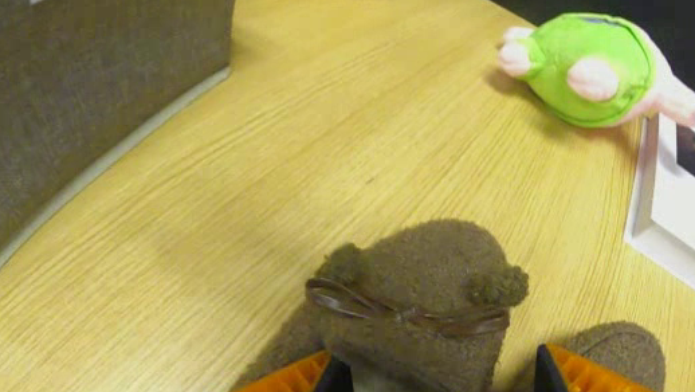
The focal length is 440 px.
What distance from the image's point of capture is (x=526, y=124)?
377 millimetres

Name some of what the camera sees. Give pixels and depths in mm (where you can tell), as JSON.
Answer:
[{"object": "bench", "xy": [332, 130], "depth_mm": 327}, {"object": "box", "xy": [23, 63]}, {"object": "green plush", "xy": [597, 70], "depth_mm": 295}]

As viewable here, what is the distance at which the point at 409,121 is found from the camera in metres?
0.35

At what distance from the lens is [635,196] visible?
0.33 metres

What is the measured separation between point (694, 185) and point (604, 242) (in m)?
0.13

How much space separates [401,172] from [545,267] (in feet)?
0.42

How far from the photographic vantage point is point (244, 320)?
0.715 ft

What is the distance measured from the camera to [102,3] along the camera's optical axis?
16.6 centimetres

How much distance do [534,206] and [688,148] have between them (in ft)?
0.72

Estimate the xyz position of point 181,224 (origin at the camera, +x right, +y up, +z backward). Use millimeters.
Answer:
(-98, -20, -246)

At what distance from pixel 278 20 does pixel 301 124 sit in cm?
16.8

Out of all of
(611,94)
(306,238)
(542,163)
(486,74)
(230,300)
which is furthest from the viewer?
(486,74)

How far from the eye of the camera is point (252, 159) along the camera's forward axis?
0.29 m

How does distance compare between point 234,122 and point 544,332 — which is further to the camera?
point 234,122

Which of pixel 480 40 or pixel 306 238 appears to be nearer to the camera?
pixel 306 238

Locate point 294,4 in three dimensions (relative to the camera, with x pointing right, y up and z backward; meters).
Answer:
(-0.067, 0.233, -0.435)

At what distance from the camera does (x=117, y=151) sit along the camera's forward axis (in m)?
0.26

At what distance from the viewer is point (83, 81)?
19.0cm
